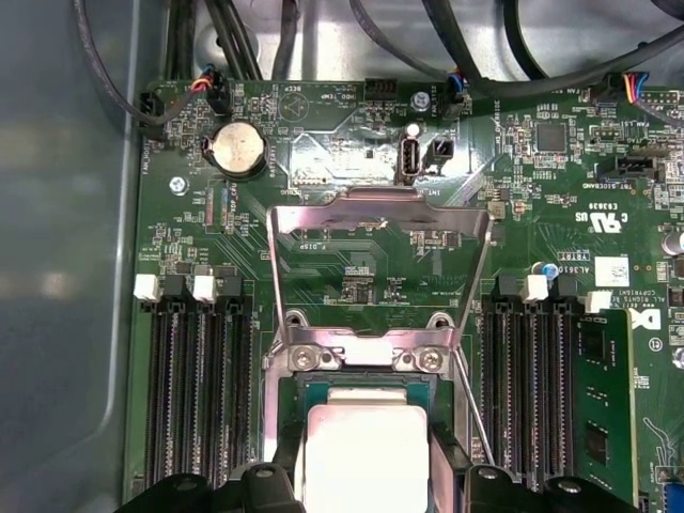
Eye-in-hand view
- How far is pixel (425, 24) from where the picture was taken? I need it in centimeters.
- 18.5 centimeters
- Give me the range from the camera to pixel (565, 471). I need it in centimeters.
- 15.2 centimeters
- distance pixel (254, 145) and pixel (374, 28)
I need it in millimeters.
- 62 millimeters
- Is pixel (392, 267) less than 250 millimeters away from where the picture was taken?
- Yes
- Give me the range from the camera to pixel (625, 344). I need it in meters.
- 0.128 meters
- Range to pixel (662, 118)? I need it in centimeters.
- 15.1 centimeters
